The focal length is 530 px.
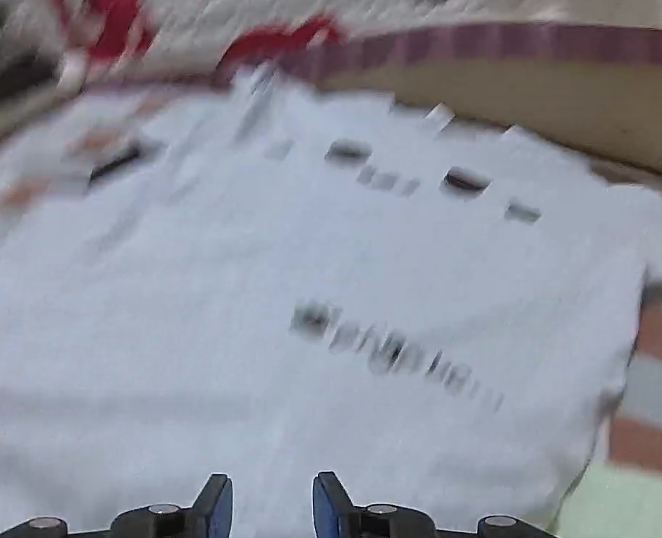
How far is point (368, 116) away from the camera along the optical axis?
64.6cm

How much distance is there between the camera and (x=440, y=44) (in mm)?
639

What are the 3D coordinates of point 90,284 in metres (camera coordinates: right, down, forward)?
(-0.179, 0.008, 0.373)

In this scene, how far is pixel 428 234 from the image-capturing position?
16.69 inches

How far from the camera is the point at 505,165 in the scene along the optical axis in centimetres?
55.3

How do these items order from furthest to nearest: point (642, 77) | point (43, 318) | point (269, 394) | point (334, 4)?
point (334, 4)
point (642, 77)
point (43, 318)
point (269, 394)

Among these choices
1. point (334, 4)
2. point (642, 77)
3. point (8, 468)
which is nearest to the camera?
point (8, 468)

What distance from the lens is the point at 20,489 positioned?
8.29 inches

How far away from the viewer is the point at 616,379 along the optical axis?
312 mm

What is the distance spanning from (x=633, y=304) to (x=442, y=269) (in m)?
0.148

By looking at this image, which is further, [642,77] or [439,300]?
[642,77]

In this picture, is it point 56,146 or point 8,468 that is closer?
point 8,468

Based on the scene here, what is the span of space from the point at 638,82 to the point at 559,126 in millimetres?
129

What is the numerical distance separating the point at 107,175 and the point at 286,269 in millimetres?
282

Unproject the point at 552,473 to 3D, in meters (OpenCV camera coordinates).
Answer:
(0.114, 0.097, 0.239)

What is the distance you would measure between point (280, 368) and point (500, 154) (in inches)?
15.84

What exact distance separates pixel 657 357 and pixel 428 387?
0.636 ft

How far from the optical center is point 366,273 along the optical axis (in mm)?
382

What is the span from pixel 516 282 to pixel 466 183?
0.155 metres

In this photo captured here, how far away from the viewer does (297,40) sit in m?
0.705

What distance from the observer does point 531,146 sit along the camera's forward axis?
1.999 ft

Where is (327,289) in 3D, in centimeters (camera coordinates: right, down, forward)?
(-0.2, 1.4, 36.7)

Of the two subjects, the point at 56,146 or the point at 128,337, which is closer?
the point at 128,337
